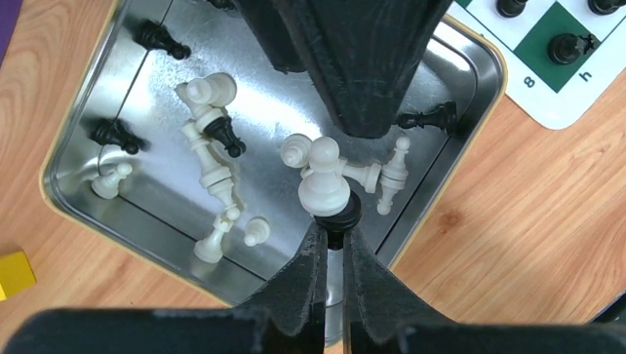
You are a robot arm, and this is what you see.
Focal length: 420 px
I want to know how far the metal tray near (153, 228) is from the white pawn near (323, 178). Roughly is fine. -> 0.17 metres
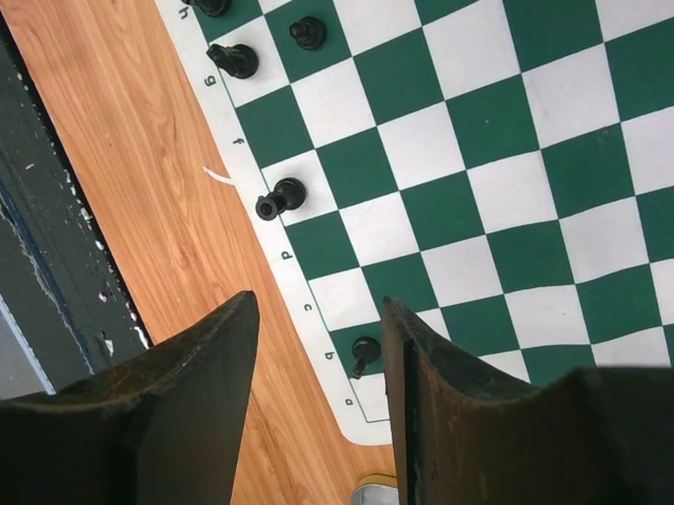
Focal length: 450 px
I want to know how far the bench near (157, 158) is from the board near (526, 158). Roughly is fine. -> 0.22 metres
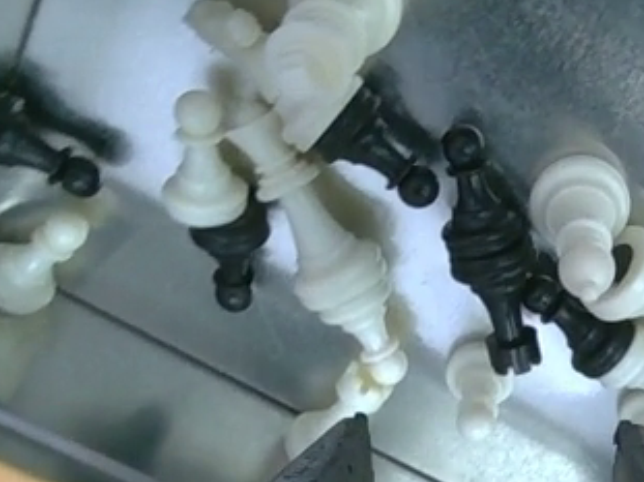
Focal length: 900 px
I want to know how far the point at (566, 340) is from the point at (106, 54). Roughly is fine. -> 0.11 metres
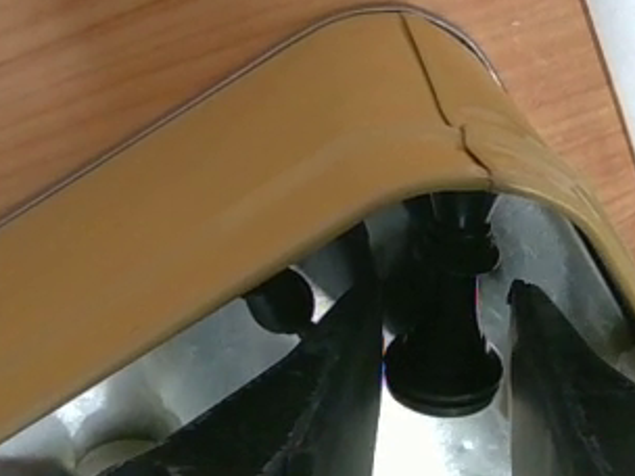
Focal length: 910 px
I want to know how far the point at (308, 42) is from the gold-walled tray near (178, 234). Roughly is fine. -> 0.04 metres
